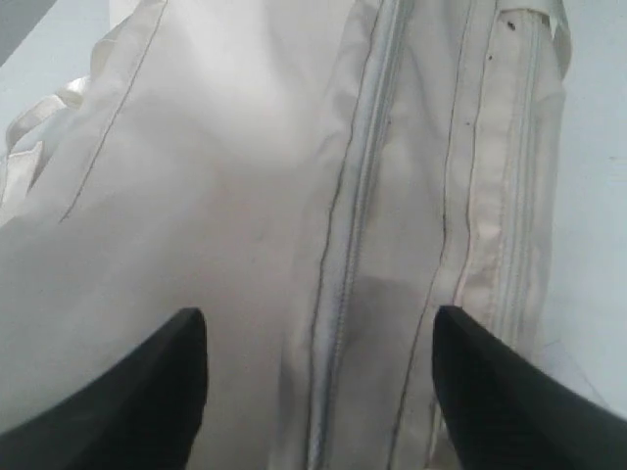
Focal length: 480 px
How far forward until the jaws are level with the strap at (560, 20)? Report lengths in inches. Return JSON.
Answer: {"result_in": 5.4}
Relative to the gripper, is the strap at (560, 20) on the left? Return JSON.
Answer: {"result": false}
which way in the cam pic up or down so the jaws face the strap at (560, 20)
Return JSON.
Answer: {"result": "up"}
